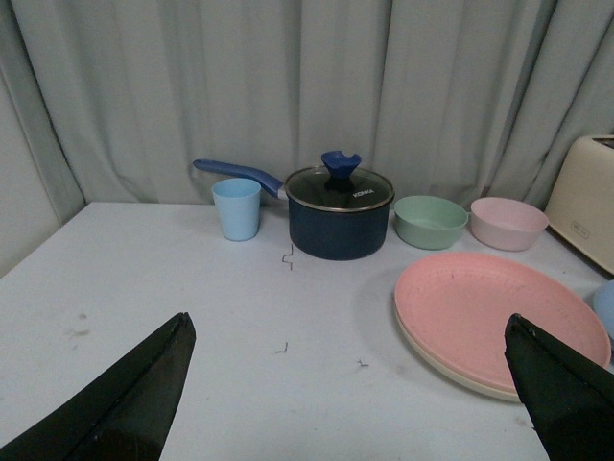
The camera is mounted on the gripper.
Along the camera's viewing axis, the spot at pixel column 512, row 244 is 60.3 centimetres out.
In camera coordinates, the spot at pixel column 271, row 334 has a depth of 44.5 centimetres.
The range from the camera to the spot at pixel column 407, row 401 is 37.1 centimetres.
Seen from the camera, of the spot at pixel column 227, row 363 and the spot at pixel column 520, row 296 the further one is the spot at pixel column 520, row 296.
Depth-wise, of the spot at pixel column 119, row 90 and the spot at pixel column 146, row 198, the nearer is the spot at pixel column 119, row 90.
